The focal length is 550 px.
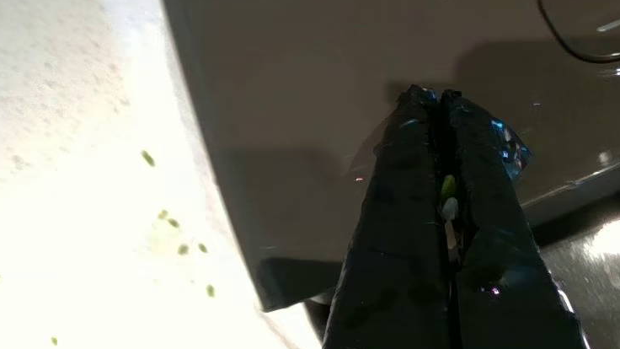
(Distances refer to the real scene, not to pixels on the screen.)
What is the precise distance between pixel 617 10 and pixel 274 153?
0.12 meters

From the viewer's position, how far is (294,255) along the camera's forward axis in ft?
0.54

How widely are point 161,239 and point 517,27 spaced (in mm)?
297

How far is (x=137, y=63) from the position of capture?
42.8 centimetres

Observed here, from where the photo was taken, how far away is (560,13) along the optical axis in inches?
6.42

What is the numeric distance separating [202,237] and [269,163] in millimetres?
227

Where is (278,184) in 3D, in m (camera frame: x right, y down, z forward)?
(-0.009, 0.003, 0.172)

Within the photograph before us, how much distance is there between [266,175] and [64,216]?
0.29 m

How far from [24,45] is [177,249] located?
0.681ft

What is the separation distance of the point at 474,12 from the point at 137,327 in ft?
1.02

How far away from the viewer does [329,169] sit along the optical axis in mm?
169

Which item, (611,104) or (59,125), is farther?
(59,125)

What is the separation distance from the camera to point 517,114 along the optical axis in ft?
0.52

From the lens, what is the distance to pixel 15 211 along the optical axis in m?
0.42

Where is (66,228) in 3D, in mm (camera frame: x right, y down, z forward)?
(-168, 37, 407)

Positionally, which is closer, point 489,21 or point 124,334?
point 489,21

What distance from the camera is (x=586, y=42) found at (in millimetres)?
159

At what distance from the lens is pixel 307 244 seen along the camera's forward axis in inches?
6.45

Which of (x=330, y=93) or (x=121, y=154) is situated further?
(x=121, y=154)

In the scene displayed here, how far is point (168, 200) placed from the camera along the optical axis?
0.40m

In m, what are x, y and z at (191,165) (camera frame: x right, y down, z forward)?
(-0.082, -0.006, 0.402)
